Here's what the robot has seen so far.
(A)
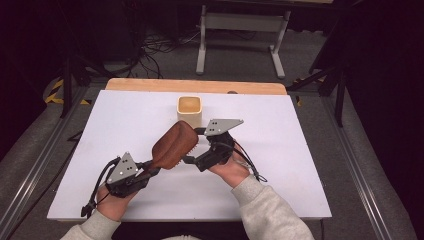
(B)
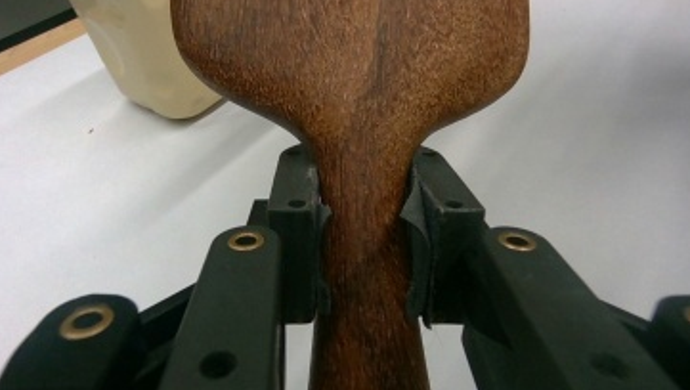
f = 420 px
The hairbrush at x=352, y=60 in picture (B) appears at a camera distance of 8.7 centimetres.
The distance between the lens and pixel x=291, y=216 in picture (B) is 7.6 centimetres.
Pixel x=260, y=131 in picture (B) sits 27.6 centimetres from the camera.
